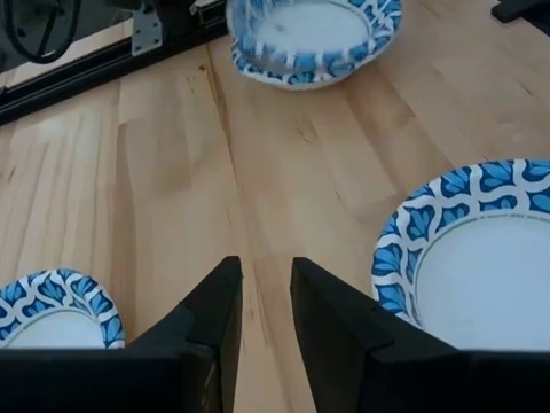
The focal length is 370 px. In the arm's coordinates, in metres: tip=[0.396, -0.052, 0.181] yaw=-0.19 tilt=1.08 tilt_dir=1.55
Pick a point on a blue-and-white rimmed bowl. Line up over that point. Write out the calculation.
Blue-and-white rimmed bowl: at (488, 264)
Where the gripper would land: (343, 410)
Gap right in the image ≈ 0.115 m
Gap up in the image ≈ 0.079 m
Image right, in the arm's axes = (cos(yaw), sin(yaw)) = (cos(-0.19), sin(-0.19)) = (0.982, -0.189)
Image up, in the arm's axes = (-sin(yaw), cos(yaw)) = (0.189, 0.982)
Move = gap right · image right + gap up · image up = 0.115 · (0.982, -0.189) + 0.079 · (0.189, 0.982) = (0.128, 0.056) m
New position = tip + move = (0.396, -0.052) + (0.128, 0.056) = (0.524, 0.004) m
Distance to move = √(0.128² + 0.056²) = 0.140 m
Lined up before the move (within 0.02 m)? 0.140 ≥ 0.02, so no
